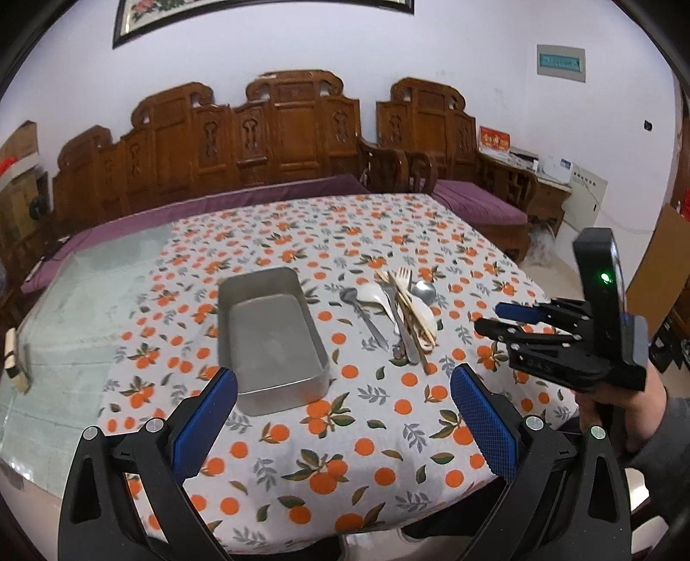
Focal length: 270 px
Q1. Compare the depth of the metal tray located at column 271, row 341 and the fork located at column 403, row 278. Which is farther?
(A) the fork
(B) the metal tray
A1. A

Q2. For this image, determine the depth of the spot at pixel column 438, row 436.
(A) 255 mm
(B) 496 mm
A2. A

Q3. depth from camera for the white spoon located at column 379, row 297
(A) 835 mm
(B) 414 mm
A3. B

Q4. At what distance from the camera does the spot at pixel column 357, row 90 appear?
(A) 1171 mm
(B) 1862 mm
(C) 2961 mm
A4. A

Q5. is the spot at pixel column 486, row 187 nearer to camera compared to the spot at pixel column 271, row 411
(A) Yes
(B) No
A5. B

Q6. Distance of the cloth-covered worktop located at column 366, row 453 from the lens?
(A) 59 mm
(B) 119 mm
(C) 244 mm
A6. C

